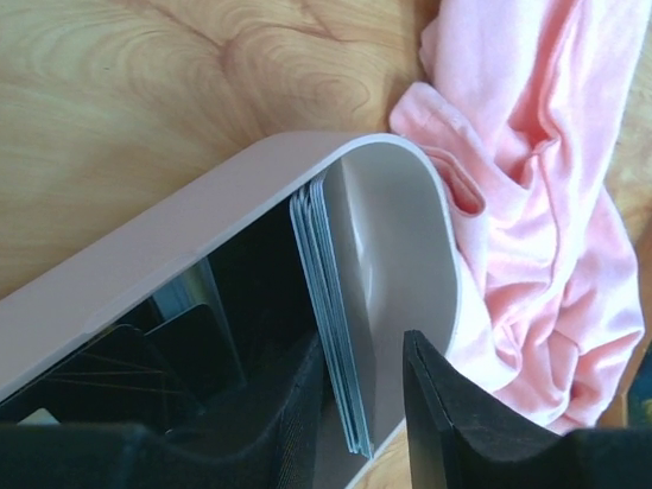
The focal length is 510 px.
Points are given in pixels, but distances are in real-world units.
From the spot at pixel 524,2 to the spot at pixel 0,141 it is 0.174 metres.
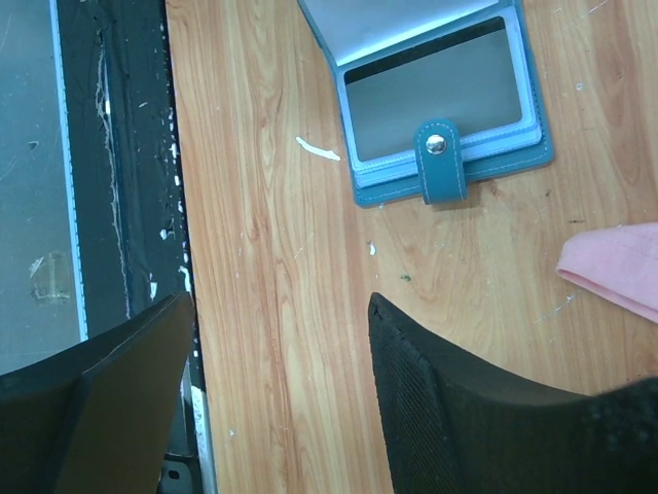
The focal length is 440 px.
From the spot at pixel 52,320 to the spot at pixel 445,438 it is 0.410 metres.
